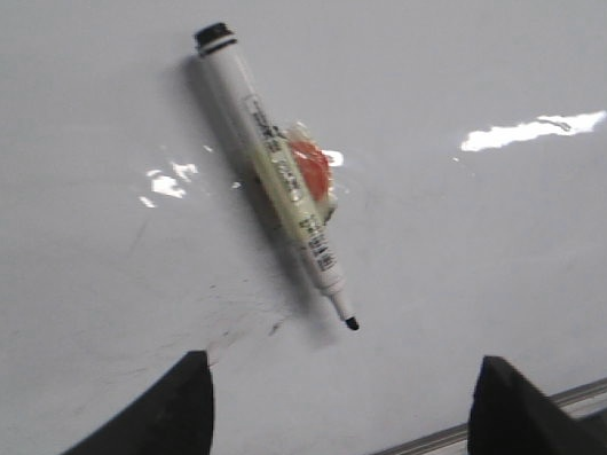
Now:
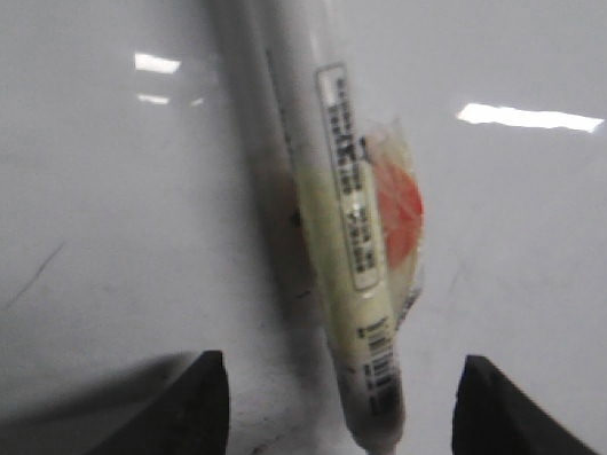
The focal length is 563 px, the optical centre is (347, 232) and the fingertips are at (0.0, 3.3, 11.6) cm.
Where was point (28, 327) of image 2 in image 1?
[140, 267]
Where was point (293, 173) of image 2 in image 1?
[247, 152]
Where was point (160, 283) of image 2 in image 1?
[199, 233]
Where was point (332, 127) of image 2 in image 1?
[257, 123]
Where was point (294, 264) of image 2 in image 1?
[267, 210]
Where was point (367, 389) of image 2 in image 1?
[314, 256]
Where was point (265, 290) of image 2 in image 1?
[255, 228]
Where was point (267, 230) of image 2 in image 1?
[248, 194]
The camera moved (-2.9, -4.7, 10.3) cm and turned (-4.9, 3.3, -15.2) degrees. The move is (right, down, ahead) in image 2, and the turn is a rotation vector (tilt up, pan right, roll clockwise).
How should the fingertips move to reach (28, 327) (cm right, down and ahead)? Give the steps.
In image 1: (140, 267)
Lens distortion: small
Corrected for the turn = (140, 267) rotated by (4.9, -3.3, 15.2) degrees = (107, 158)
Parallax in y = 158 - 327 = -169 px
Pixels from centre = 158 - 232 = -74 px
Depth = (focal length * move down - pixels from centre * move ahead) / parallax = (563 * (-4.7) - (-74) * 10.3) / (-169) = (-2646.1 - (-762.2)) / (-169) = -1883.9 / (-169) = 11.1 cm
Right of the camera = (x - centre x) * depth / focal length = (28 - 347) * 11.1 / 563 = -6.3 cm
Down from the camera = (y - centre y) * depth / focal length = (327 - 232) * 11.1 / 563 = 1.9 cm
Offset = (right, down, depth) - fingertips = (-6.3, 1.9, 11.1) - (0.0, 3.3, 11.6) = (-6.3, -1.4, -0.5) cm
Between the fingers? no
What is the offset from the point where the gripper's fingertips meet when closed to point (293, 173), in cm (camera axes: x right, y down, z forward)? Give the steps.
In image 1: (247, 152)
Lens distortion: small
Corrected for the turn = (247, 152) rotated by (4.9, -3.3, 15.2) degrees = (243, 73)
Parallax in y = 73 - 173 = -100 px
Pixels from centre = 73 - 232 = -159 px
Depth = (focal length * move down - pixels from centre * move ahead) / parallax = (563 * (-4.7) - (-159) * 10.3) / (-100) = (-2646.1 - (-1637.7)) / (-100) = -1008.4 / (-100) = 10.1 cm
Right of the camera = (x - centre x) * depth / focal length = (293 - 347) * 10.1 / 563 = -1.0 cm
Down from the camera = (y - centre y) * depth / focal length = (173 - 232) * 10.1 / 563 = -1.1 cm
Offset = (right, down, depth) - fingertips = (-1.0, -1.1, 10.1) - (0.0, 3.3, 11.6) = (-1.0, -4.4, -1.5) cm
Between the fingers? no
